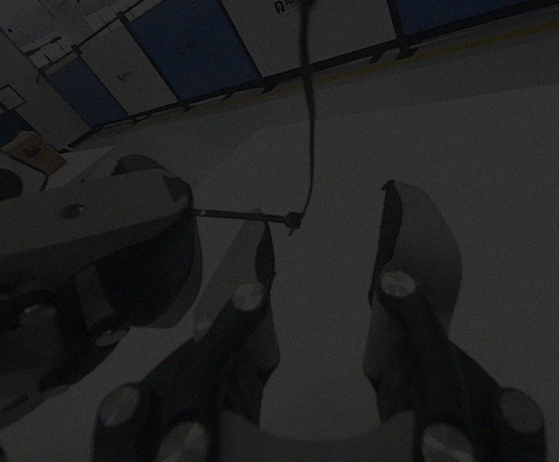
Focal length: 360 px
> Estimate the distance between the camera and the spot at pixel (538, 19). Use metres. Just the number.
1.598
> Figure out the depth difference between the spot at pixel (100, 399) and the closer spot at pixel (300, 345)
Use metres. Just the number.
0.077
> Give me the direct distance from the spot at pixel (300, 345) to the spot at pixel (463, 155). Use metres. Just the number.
0.257
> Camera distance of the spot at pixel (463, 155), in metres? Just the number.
0.341
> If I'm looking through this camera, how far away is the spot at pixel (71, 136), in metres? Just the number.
4.438
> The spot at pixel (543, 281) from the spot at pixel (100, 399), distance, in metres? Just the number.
0.407
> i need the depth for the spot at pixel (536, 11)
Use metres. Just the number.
1.655
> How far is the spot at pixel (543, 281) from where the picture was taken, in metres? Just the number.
0.216
